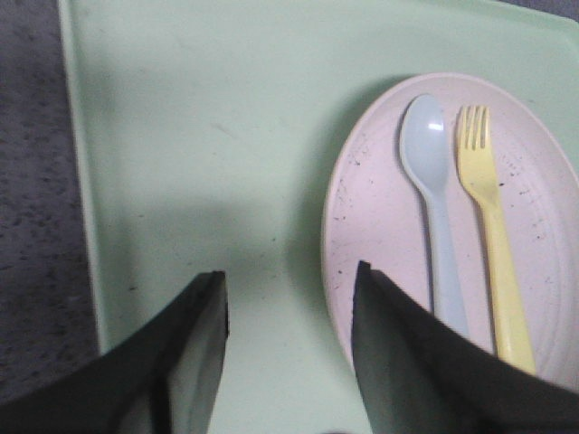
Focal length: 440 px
Give me the range from the camera to the pale blue spoon at pixel [432, 194].
Answer: 23.7 centimeters
camera-to-yellow fork at pixel [488, 217] minus camera-to-pixel [134, 295]?
Answer: 8.7 centimeters
Of the two, pixel [520, 316] and pixel [227, 16], which is closest to the camera?
Answer: Pixel [227, 16]
What's the distance from my viewpoint to pixel [313, 207]?
Answer: 21.2 centimeters
